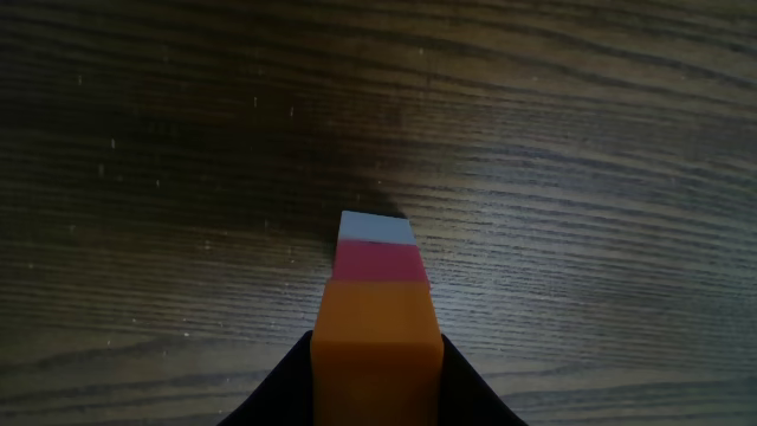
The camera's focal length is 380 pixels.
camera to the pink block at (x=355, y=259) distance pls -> Approx. 10.8 centimetres
